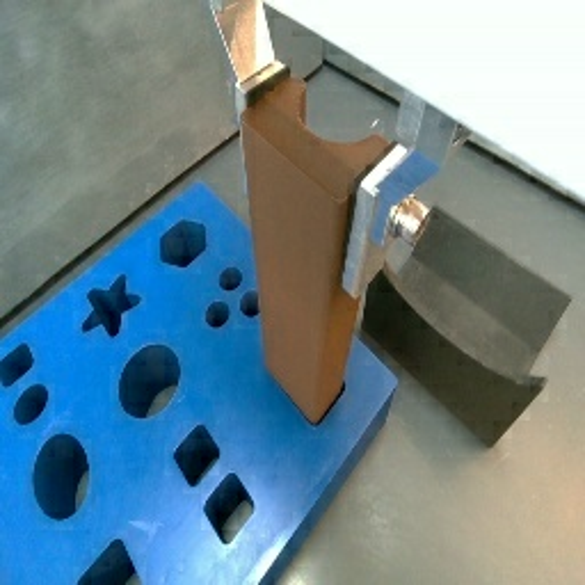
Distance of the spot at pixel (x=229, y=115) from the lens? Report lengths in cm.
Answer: About 44.2cm.
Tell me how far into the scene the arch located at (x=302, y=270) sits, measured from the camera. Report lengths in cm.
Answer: The depth is 14.6cm.
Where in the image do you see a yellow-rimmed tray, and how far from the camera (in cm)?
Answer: I don't see any yellow-rimmed tray in this image.
